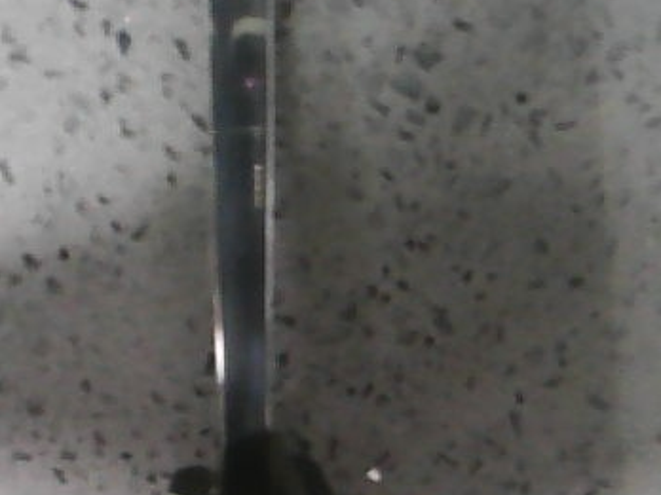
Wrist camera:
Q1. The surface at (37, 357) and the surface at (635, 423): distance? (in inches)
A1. 3.2 in

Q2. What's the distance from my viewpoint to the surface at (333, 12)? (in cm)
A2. 11.5 cm

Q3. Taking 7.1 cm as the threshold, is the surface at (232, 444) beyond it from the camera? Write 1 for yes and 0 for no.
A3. 1

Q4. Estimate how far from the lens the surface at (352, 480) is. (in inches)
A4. 5.1 in

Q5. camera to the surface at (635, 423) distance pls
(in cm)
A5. 13.5 cm

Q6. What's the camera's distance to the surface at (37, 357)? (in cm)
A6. 11.7 cm

